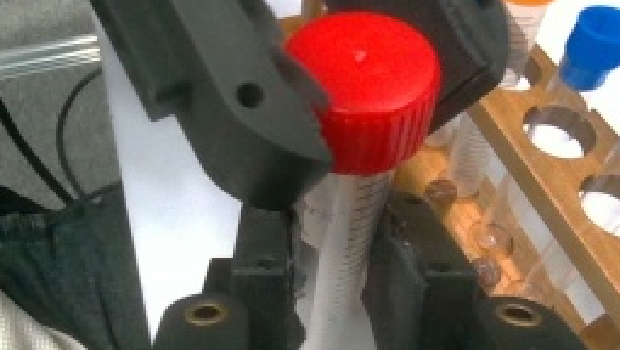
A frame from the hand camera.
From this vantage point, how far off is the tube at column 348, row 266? I'd estimate 0.090 m.
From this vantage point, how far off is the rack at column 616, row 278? I'd estimate 0.143 m.
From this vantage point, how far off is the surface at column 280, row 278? I'd estimate 0.071 m.
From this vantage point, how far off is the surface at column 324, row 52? I'd estimate 0.060 m.
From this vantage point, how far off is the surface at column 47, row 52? I'd estimate 1.211 m.
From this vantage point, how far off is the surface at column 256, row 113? I'd estimate 0.061 m.
